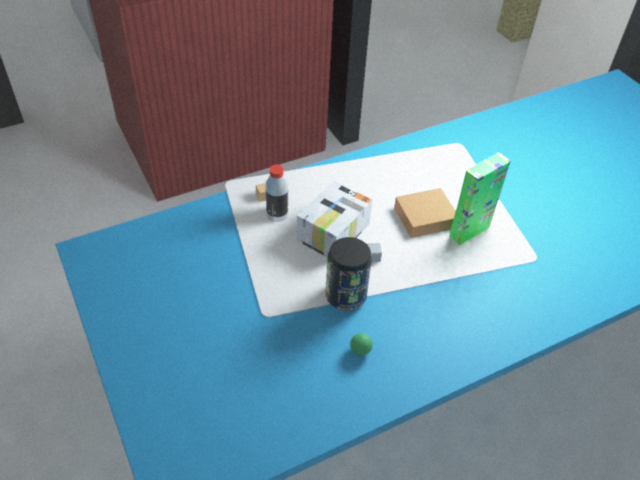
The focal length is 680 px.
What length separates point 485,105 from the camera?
9.990ft

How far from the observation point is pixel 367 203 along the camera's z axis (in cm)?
144.0

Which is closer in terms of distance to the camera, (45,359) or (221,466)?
(221,466)

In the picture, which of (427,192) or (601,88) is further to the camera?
(601,88)

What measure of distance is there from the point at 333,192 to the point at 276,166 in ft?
0.445

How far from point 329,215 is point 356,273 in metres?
0.197

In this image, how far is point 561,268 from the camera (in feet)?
4.727

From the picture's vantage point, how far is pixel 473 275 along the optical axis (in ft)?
4.656

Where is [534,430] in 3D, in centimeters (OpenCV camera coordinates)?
(62.1, 55.2, 196.2)

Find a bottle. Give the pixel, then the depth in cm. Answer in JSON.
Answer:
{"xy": [277, 195], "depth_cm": 144.3}

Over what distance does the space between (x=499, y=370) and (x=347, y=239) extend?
1.228 feet

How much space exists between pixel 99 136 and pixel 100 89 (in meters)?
0.339

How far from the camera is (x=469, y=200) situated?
1379mm

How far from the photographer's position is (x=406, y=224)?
1489 mm

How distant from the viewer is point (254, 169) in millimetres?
2669

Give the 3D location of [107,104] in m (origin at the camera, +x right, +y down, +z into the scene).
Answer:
(-0.927, -0.591, 2.955)

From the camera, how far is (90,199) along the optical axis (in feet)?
8.365

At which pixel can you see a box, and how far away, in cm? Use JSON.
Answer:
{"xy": [333, 217], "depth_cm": 140.8}
